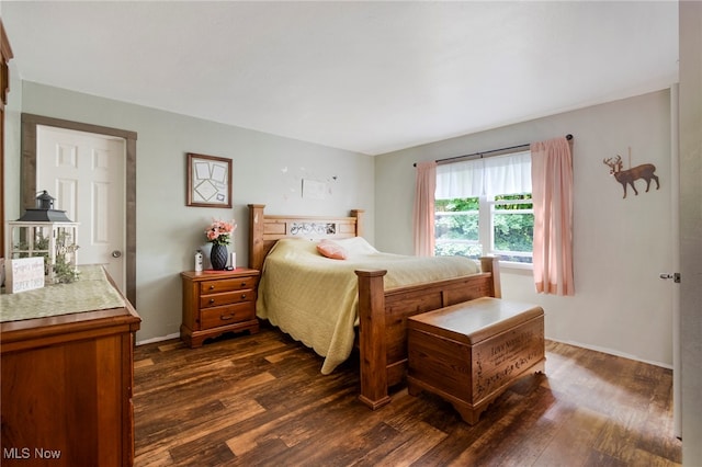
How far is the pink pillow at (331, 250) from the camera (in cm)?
377.3
